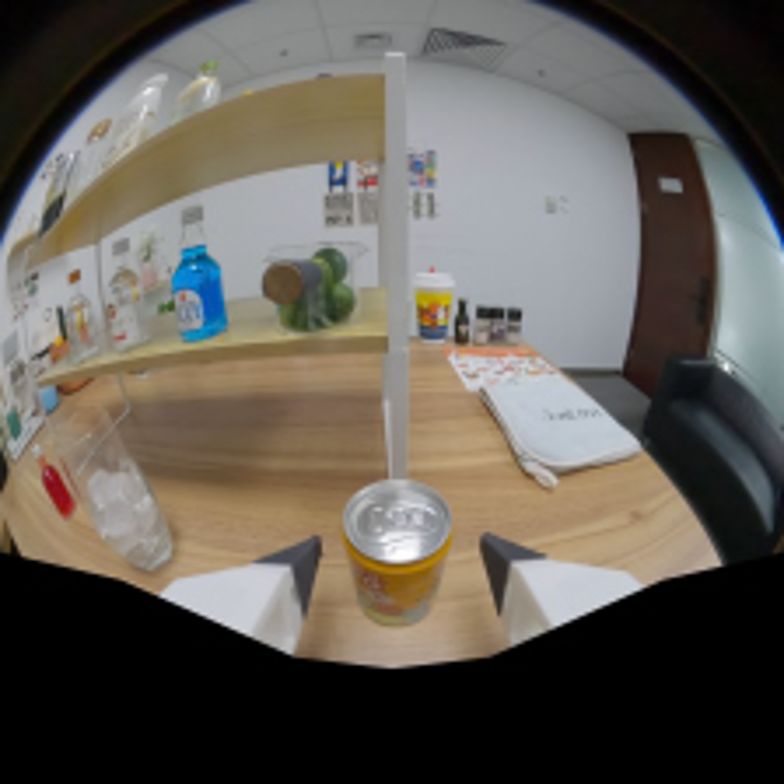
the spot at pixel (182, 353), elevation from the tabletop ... 16 centimeters.
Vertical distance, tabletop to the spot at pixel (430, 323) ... 5 centimeters.
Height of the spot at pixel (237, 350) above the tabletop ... 15 centimeters.
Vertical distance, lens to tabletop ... 21 centimeters.
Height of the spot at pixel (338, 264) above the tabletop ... 20 centimeters.
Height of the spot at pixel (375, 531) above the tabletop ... 10 centimeters.
